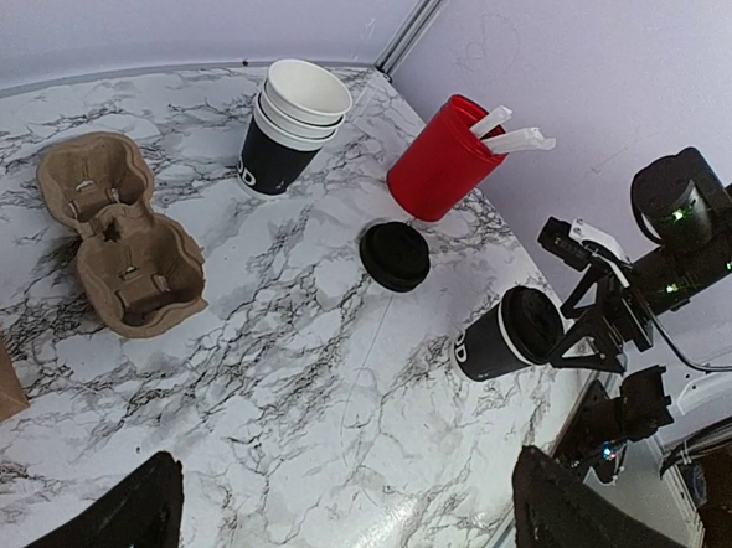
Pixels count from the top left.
From the camera's view, the black lid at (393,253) is not on which side of the brown pulp cup carrier: right or left?
A) left
B) right

A) left

To reach the brown pulp cup carrier starting at the black lid, which would be the wrong way to move in the image, right or left?
A) left
B) right

B) right

